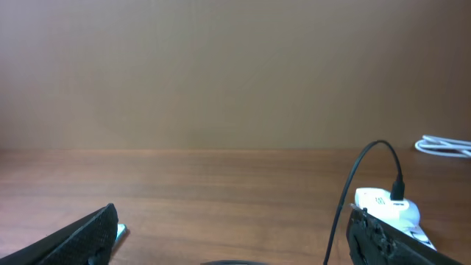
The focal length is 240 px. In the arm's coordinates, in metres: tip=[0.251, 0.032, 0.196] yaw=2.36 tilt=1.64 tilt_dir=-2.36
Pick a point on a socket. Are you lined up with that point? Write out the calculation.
Socket: at (386, 206)
Spot straight below the gripper: below the picture
Gap right in the picture ≈ 0.193 m
Gap up in the picture ≈ 0.186 m
Picture right, in the arm's axes = (cos(yaw), sin(yaw)) = (cos(2.36), sin(2.36)) = (-0.710, 0.704)
Picture up, in the arm's axes = (-sin(yaw), cos(yaw)) = (-0.704, -0.710)
Move = gap right × picture right + gap up × picture up = 0.193 × (-0.710, 0.704) + 0.186 × (-0.704, -0.710) = (-0.268, 0.004) m
New position = tip + move = (0.251, 0.032) + (-0.268, 0.004) = (-0.017, 0.036) m
Distance to move = √((-0.268)² + 0.004²) = 0.268 m
Lined up (within 0.02 m)? 0.268 ≥ 0.02, so no
